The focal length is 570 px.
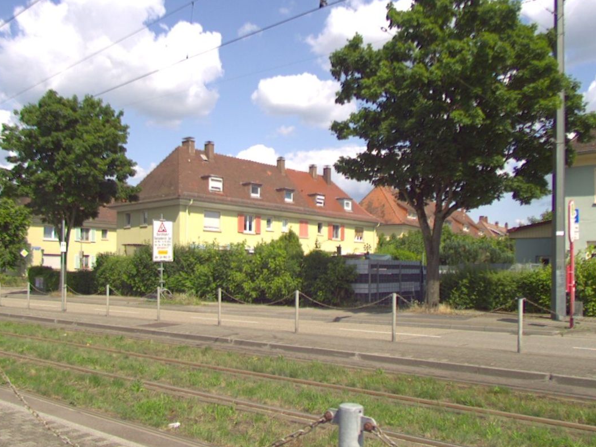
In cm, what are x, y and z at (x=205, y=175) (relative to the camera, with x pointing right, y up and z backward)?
(-727, 362, -4379)

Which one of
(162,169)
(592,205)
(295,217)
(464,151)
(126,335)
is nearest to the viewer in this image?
(126,335)

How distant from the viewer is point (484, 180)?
63.2ft

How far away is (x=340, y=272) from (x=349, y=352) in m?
13.4

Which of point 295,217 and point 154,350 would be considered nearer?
point 154,350

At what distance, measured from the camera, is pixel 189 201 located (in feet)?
128

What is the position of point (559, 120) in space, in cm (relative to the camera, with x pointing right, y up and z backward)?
(851, 326, -1964)

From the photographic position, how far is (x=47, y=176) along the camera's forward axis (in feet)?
101

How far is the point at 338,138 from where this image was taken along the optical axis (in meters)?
22.7

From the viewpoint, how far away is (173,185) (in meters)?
40.8

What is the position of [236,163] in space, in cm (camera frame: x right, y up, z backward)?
(-535, 501, -4878)

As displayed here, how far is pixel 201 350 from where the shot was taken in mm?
11379

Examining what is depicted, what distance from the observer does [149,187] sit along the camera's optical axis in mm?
42911

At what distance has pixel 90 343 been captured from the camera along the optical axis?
12.0 meters

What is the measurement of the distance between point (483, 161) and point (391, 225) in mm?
46818

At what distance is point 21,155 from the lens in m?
32.5

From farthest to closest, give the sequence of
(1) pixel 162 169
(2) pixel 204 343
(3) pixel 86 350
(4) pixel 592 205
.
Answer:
1. (1) pixel 162 169
2. (4) pixel 592 205
3. (2) pixel 204 343
4. (3) pixel 86 350

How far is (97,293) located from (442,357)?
29.8m

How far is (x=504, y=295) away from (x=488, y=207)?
3738 millimetres

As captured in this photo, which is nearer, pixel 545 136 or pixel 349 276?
pixel 545 136

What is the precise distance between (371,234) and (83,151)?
33.7 m

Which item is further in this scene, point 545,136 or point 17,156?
point 17,156

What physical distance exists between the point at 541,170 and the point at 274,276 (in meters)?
11.7
